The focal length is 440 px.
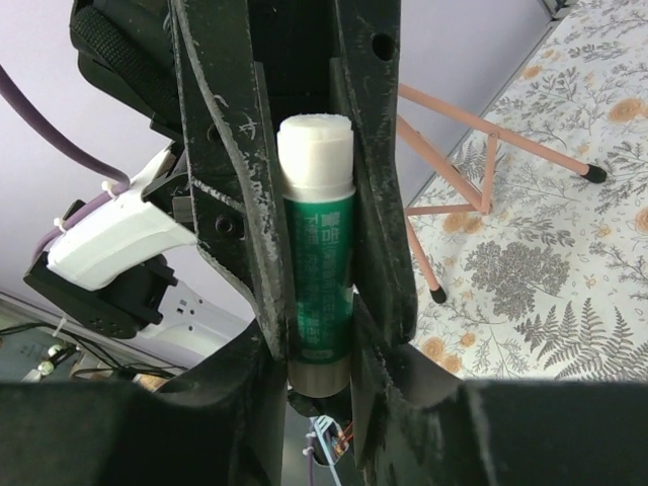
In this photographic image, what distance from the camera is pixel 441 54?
81.1 cm

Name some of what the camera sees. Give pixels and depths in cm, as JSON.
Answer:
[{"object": "glue stick", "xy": [318, 263], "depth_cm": 10.3}]

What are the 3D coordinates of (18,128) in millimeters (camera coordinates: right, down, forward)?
(-450, -170, 639)

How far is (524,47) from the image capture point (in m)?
0.85

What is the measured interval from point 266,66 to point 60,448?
13.0cm

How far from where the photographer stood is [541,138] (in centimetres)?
65.8

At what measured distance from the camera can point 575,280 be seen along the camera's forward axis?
1.638ft

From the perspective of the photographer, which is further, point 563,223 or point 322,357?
point 563,223

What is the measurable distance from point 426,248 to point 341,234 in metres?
0.64

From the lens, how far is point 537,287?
1.746 ft

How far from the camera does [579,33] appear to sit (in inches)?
28.25

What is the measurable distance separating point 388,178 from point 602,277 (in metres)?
0.48

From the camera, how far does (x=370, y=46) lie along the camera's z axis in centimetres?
12.1

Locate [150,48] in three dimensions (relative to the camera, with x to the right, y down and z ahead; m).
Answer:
(-0.080, -0.090, 0.201)

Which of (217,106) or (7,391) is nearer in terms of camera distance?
(7,391)

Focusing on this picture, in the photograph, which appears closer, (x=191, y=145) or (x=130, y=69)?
(x=191, y=145)

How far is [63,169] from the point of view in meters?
0.68

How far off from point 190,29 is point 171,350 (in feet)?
2.64
